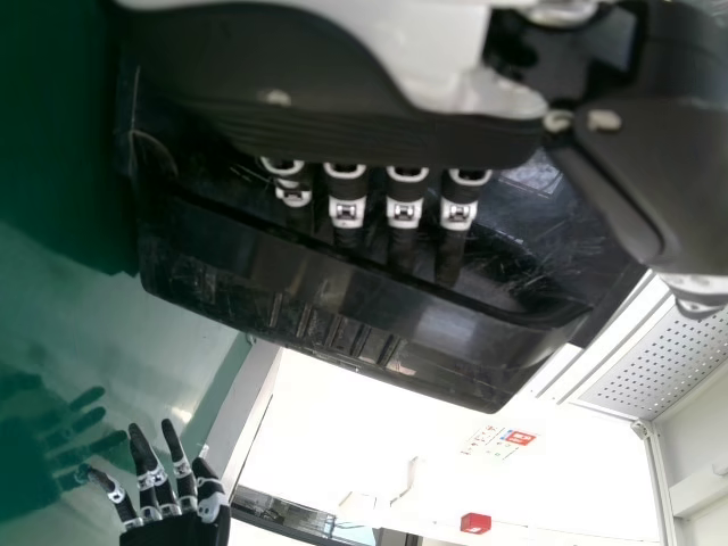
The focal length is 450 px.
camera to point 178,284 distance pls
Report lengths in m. Depth: 0.198 meters.
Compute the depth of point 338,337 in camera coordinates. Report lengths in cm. 19.4 centimeters.
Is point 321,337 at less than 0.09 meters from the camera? nope
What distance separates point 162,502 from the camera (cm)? Point 162,502 sits about 20.9 centimeters away.
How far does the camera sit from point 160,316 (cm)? Depth: 25.7 centimeters.
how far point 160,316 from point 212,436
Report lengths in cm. That's roughly 26.9 centimeters.
